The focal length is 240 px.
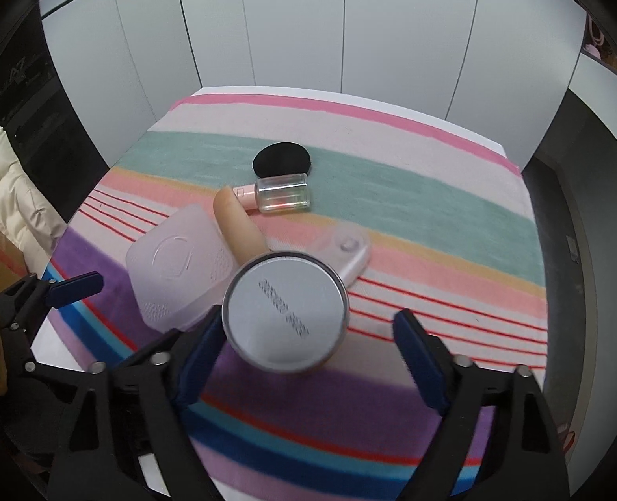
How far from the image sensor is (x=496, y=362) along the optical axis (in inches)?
5.09

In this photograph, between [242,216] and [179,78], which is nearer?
[242,216]

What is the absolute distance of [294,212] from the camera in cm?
20.0

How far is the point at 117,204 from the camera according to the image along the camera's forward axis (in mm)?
216

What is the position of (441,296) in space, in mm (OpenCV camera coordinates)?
(99, 35, 160)

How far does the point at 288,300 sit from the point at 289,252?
0.023m

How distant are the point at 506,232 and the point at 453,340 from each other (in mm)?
134

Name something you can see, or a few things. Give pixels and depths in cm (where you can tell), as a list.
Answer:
- pink cap (246, 197): 18.6 cm
- silver lid (286, 313): 10.1 cm
- clear plastic lid (347, 250)

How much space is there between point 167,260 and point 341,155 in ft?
0.623

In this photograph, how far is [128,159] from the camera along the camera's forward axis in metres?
0.259

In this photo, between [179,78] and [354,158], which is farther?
[179,78]

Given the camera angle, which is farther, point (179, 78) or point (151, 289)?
point (179, 78)

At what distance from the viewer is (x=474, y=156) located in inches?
9.49

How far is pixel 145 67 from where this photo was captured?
2.412ft

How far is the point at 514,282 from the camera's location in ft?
0.523

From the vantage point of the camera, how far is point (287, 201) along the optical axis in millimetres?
194

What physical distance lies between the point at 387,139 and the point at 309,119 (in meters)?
0.099

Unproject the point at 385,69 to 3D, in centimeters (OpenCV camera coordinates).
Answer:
(30.3, -71.2, 72.3)
